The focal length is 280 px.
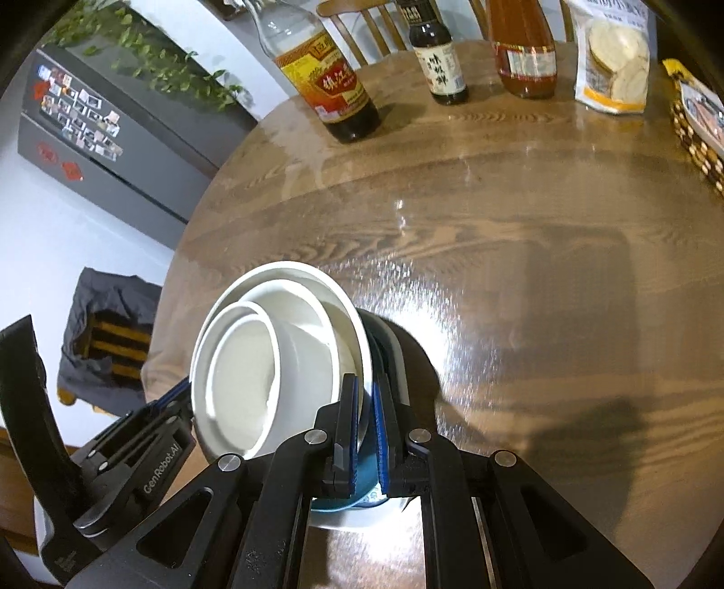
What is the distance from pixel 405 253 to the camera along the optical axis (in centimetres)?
20.9

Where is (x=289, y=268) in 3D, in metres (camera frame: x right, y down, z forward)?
(-0.039, -0.023, 0.151)

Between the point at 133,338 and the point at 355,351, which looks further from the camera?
the point at 133,338

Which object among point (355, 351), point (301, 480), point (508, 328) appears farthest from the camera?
point (508, 328)

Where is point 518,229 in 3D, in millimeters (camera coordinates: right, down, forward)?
(116, -59, 174)

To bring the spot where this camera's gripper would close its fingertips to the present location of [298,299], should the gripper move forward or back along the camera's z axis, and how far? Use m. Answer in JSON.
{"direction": "forward", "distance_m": 0.019}

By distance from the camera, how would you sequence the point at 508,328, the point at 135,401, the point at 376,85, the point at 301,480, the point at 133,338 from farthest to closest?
the point at 133,338 > the point at 135,401 > the point at 376,85 > the point at 508,328 > the point at 301,480

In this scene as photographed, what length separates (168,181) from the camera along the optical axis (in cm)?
93.3

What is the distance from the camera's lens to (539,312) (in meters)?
0.152

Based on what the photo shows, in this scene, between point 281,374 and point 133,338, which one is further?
point 133,338

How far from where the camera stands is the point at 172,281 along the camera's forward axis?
0.383 m

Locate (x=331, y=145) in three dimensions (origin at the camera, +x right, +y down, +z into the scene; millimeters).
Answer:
(-36, -205, 303)

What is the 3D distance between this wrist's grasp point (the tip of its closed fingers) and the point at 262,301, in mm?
80

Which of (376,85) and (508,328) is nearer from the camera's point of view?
(508,328)

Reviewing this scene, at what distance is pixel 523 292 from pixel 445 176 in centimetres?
12.3

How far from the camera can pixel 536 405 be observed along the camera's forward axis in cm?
13.6

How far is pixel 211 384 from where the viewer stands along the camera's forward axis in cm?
15.4

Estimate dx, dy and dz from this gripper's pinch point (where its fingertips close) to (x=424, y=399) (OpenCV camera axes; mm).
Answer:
(40, 21, 39)

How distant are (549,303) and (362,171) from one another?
21.4 cm

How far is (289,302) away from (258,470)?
0.323 ft

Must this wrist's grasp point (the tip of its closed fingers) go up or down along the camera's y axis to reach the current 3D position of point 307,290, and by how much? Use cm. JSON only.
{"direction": "up", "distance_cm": 4.7}

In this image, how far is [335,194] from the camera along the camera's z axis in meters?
0.266

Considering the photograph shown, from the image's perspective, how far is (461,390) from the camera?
16.0 centimetres

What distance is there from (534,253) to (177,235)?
69.14 inches

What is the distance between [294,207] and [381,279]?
148 mm

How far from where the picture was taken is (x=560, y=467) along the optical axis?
11.5 cm

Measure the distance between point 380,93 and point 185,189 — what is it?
110.3 centimetres
